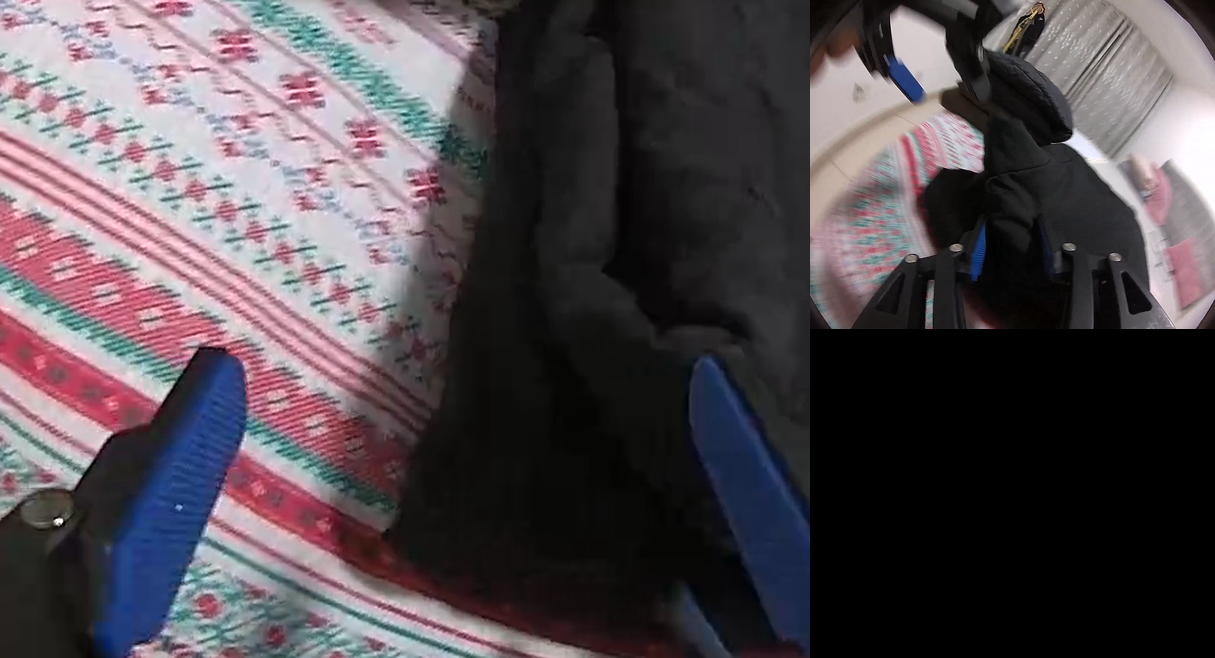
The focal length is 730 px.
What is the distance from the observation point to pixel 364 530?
22.8cm

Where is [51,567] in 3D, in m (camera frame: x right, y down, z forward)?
(-0.040, 0.029, 0.074)

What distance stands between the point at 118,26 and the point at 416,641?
22.4cm

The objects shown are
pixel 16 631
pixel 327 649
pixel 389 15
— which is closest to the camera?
pixel 16 631

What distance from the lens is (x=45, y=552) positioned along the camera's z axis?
75mm

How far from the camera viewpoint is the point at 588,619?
0.24m

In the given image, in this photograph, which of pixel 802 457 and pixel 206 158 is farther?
pixel 206 158

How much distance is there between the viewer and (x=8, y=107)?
0.20m

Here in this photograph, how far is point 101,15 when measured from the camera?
0.22 meters

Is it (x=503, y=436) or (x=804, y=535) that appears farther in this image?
(x=503, y=436)

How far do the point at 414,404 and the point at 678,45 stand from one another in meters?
0.17

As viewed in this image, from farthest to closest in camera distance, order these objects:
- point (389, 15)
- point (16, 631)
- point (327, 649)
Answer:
point (389, 15)
point (327, 649)
point (16, 631)

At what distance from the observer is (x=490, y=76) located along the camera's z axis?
31.4 cm

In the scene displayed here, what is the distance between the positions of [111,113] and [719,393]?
0.20m

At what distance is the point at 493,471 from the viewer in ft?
0.72

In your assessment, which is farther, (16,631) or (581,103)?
(581,103)

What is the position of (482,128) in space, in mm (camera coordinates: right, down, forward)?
(33, -85, 303)

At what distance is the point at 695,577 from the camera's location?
0.725 feet

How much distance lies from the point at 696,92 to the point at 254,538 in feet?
0.71

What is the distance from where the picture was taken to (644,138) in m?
0.24

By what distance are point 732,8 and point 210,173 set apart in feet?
0.76

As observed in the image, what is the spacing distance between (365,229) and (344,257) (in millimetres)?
15

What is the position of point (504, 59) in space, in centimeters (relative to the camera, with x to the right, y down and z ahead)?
(4.2, -11.3, 29.2)
